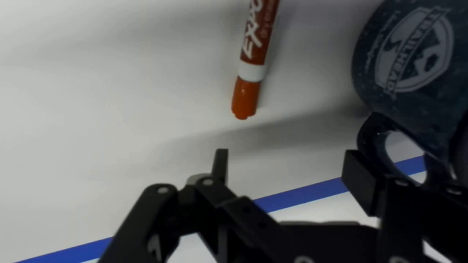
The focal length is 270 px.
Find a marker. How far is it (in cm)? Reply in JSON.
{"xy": [252, 77], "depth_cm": 16.5}
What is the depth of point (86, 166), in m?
0.190
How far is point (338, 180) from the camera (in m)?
0.256
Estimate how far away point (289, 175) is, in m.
0.237
